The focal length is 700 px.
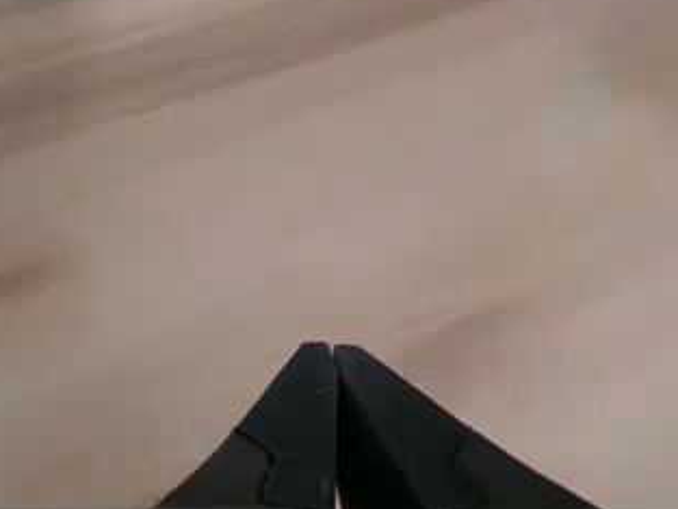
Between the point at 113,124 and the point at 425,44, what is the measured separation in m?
0.13

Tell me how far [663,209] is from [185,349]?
0.680 ft

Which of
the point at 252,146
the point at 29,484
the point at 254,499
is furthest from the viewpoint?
the point at 252,146

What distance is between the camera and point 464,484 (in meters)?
0.07

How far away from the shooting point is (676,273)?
0.968 ft

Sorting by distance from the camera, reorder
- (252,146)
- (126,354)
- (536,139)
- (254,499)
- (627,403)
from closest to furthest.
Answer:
(254,499) → (126,354) → (252,146) → (627,403) → (536,139)

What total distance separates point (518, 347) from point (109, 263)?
0.478ft

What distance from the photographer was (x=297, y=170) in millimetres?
247

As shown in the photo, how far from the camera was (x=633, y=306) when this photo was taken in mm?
282

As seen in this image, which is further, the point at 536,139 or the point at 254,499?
the point at 536,139

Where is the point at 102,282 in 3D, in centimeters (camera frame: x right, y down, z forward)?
(-7.3, 0.9, 21.1)

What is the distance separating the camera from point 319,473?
6.7 centimetres

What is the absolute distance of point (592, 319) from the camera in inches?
10.76

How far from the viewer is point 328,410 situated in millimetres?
82

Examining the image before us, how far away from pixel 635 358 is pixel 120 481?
19.3 centimetres

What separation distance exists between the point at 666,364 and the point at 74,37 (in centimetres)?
24.8

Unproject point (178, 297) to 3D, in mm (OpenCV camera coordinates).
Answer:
(-51, 14, 218)

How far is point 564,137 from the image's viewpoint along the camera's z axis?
0.968 feet

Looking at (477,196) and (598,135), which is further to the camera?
(598,135)

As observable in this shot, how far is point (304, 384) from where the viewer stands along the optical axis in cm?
8.9

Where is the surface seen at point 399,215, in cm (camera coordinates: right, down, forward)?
(2.1, -1.4, 25.6)

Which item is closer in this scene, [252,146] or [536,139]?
[252,146]

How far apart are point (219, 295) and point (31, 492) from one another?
0.08m
